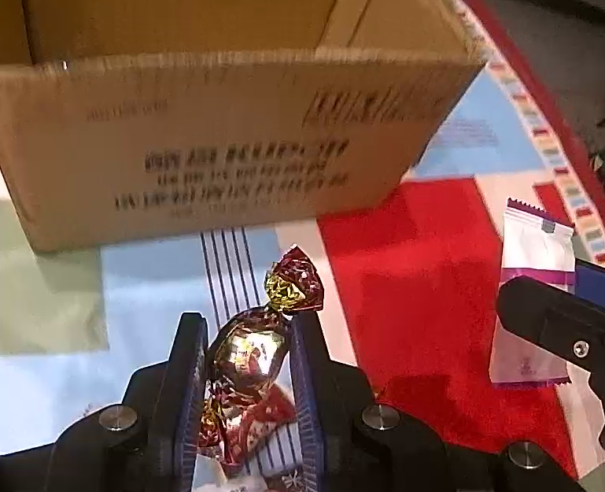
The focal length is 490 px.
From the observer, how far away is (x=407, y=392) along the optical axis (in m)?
0.291

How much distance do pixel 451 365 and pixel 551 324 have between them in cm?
19.2

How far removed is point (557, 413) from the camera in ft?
1.038

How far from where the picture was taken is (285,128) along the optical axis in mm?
215

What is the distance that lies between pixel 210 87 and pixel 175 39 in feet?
0.567

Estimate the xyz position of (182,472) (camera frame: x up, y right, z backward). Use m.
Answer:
(-0.040, -0.020, -0.076)

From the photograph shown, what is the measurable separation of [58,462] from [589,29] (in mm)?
3366

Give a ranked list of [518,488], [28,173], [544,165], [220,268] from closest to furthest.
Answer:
1. [518,488]
2. [28,173]
3. [220,268]
4. [544,165]

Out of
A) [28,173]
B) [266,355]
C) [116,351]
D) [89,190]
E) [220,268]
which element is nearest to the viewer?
[266,355]

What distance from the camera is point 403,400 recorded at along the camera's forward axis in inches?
11.37

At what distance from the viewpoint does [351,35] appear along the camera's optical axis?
0.325 meters

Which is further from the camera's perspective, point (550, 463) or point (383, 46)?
point (383, 46)

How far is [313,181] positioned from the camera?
0.892 feet

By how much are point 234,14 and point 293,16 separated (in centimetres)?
4.6

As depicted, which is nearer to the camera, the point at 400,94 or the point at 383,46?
the point at 400,94

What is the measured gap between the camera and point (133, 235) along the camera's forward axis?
0.269 meters

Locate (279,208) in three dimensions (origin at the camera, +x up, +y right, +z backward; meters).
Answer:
(0.023, -0.014, -0.292)

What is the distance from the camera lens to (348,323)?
0.990 ft

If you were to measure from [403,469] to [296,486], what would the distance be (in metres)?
0.183

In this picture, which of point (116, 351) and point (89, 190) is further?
point (116, 351)

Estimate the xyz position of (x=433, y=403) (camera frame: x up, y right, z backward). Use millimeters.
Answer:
(-102, 85, -293)

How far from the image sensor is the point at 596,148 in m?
1.795

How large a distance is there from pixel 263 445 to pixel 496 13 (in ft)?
8.003
